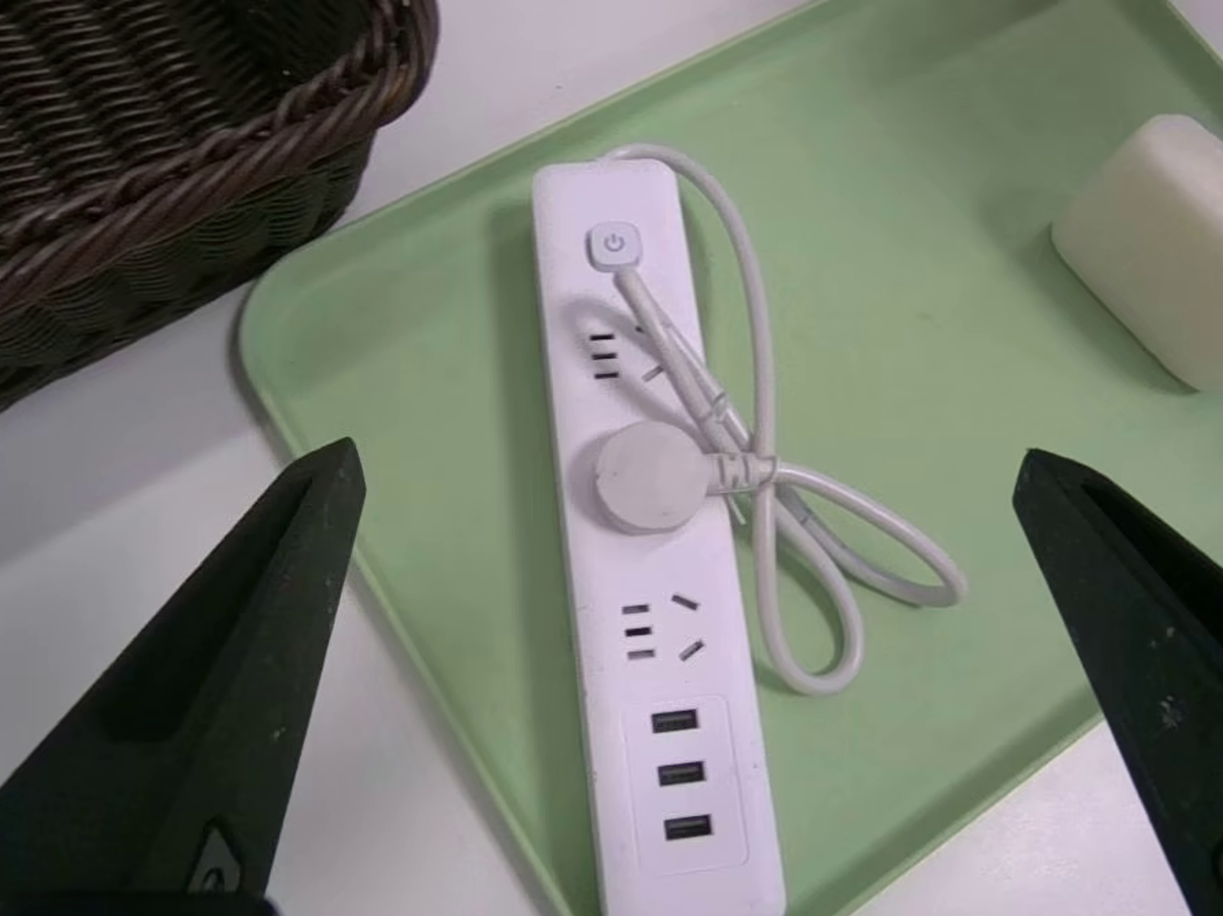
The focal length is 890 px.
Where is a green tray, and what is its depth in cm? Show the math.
Pixel: (901, 125)
Opposite edges: (688, 63), (1074, 735)
Size in the image = √((1074 − 688)² + (735 − 63)²) = 775 px
Actual size ≈ 27.3 cm
Depth = focal length × actual size ÷ size in the image = 890 × 27.3 ÷ 775 = 31.4 cm
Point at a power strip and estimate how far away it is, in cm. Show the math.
Pixel: (664, 655)
Opposite edges: (567, 563), (732, 541)
Size in the image = √((732 − 567)² + (563 − 541)²) = 166 px
Actual size ≈ 4.8 cm
Depth = focal length × actual size ÷ size in the image = 890 × 4.8 ÷ 166 = 25.7 cm
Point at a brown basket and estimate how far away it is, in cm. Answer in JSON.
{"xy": [37, 166], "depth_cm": 29.9}
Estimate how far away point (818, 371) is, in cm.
31.0
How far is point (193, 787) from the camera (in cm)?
7.3
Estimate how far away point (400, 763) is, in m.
0.27
